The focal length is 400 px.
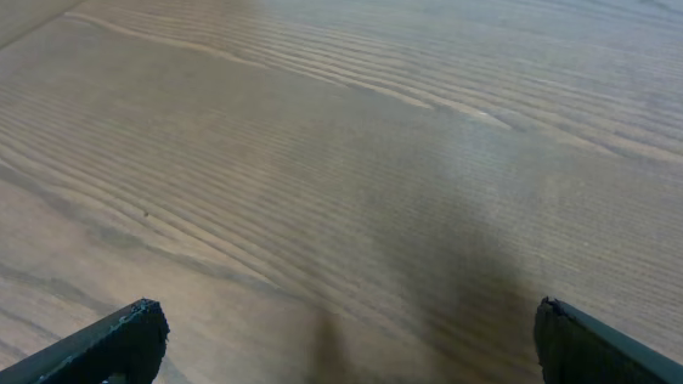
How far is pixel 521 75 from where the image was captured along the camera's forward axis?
33.3 centimetres

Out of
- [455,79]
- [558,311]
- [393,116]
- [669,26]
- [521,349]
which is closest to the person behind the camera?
[558,311]

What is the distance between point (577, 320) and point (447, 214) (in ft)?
0.579

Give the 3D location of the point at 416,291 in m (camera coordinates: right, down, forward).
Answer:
(0.042, 0.056, 0.224)

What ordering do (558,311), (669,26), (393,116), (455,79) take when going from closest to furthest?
(558,311), (393,116), (455,79), (669,26)

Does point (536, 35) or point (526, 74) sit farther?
point (536, 35)

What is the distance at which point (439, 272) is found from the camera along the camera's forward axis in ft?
0.755

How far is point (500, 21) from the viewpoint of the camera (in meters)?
0.389

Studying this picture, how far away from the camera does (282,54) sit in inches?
14.93

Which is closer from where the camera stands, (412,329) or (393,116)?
(412,329)

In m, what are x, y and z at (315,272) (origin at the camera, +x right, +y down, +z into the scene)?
(-0.015, 0.048, 0.236)

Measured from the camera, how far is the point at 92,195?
0.285 meters

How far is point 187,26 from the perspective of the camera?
1.393ft

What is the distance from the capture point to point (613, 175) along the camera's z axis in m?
0.263

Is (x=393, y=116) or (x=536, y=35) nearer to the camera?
(x=393, y=116)

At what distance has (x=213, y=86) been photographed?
13.93 inches

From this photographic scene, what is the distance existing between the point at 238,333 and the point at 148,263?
79mm

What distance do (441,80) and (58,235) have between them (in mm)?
312

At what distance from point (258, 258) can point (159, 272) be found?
0.061 metres

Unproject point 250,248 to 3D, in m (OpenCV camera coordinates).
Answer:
(-0.057, 0.035, 0.250)

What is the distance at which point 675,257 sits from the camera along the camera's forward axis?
22.5 cm

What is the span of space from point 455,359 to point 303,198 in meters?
0.135

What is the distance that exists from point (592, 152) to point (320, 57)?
0.241m
